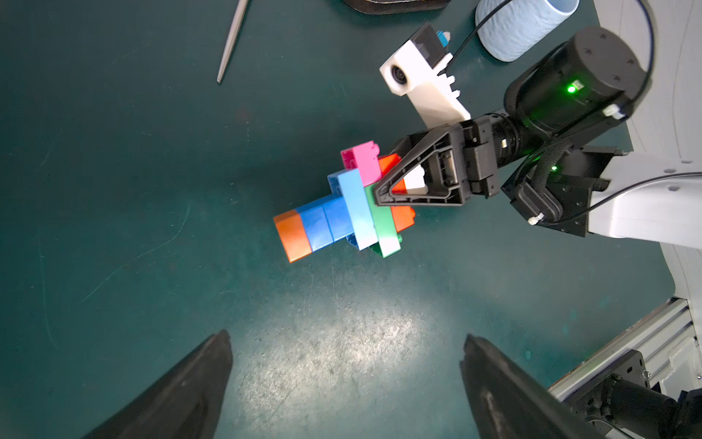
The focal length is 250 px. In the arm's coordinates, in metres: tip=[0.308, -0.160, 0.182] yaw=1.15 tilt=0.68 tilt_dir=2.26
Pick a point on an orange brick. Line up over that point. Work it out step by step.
Orange brick: pixel (289, 221)
Spot straight below the gripper: (294, 288)
Error right in the image: about -0.015 m
Error up in the image: about 0.056 m
Image right, in the arm's axes = (cos(yaw), sin(yaw)) = (cos(1.15), sin(1.15)) = (0.408, 0.913)
Image up, in the arm's axes = (-sin(yaw), cos(yaw)) = (-0.913, 0.408)
Move = error right * image right + error up * image up = -0.015 * (0.408, 0.913) + 0.056 * (-0.913, 0.408) = (-0.057, 0.009) m
New position = tip + move = (0.308, -0.160) + (-0.057, 0.009) = (0.251, -0.151) m
Distance to move = sqrt((-0.057)^2 + 0.009^2) = 0.058 m
Lined up to begin with (within 0.02 m)? 0.058 >= 0.02, so no
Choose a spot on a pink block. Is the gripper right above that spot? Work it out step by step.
Pink block: pixel (359, 157)
Spot straight below the gripper: (294, 288)
Error right in the image: about 0.038 m
Error up in the image: about 0.104 m
Image right, in the arm's axes = (cos(yaw), sin(yaw)) = (cos(1.15), sin(1.15)) = (0.408, 0.913)
Image up, in the arm's axes = (-sin(yaw), cos(yaw)) = (-0.913, 0.408)
Move = error right * image right + error up * image up = 0.038 * (0.408, 0.913) + 0.104 * (-0.913, 0.408) = (-0.079, 0.077) m
New position = tip + move = (0.308, -0.160) + (-0.079, 0.077) = (0.229, -0.083) m
Distance to move = sqrt((-0.079)^2 + 0.077^2) = 0.110 m
Lined up (within 0.02 m)? 0.110 >= 0.02, so no
